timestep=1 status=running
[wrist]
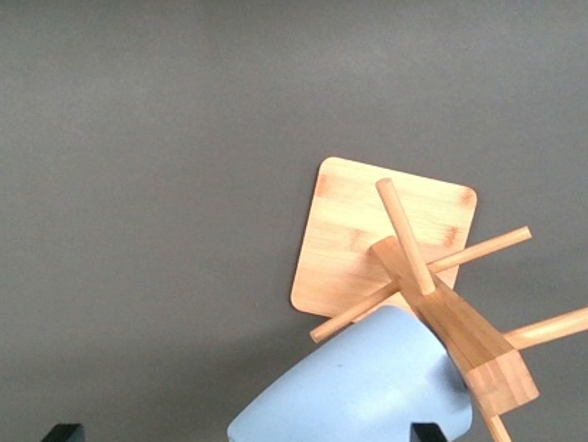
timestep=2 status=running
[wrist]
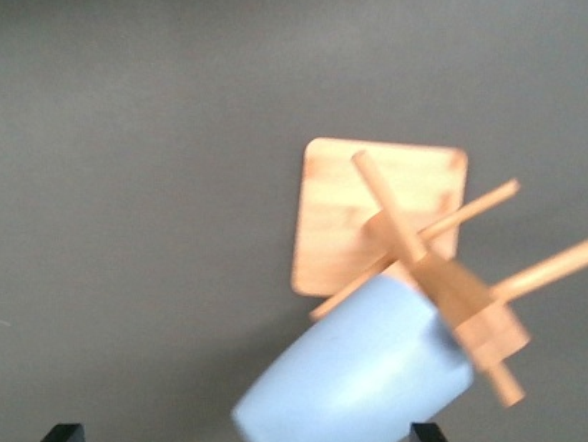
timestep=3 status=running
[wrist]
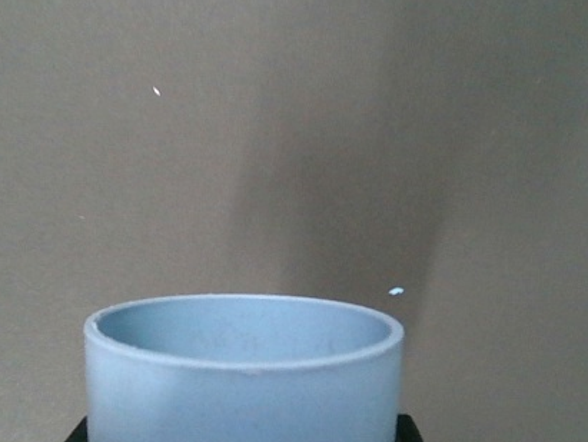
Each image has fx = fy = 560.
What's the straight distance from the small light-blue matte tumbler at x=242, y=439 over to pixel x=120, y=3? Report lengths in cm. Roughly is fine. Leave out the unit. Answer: 24
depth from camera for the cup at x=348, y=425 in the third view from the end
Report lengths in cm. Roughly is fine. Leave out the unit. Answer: 25
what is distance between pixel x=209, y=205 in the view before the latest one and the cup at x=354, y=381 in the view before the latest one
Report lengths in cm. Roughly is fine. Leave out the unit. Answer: 35
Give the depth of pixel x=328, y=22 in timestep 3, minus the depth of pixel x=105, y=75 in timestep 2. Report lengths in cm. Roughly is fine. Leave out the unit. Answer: -28
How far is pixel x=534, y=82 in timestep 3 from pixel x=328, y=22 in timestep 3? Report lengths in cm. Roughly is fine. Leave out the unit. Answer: 11
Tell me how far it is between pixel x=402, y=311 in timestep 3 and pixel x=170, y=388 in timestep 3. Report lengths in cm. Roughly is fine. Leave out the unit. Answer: 21
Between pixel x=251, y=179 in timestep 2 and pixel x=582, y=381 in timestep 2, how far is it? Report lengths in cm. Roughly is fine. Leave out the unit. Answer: 42
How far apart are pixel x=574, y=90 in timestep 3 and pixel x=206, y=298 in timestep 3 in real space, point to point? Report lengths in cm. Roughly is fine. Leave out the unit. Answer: 24
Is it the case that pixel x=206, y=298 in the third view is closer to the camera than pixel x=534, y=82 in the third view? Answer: yes
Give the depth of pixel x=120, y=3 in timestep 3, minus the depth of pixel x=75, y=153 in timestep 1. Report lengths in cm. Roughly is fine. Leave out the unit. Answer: -29
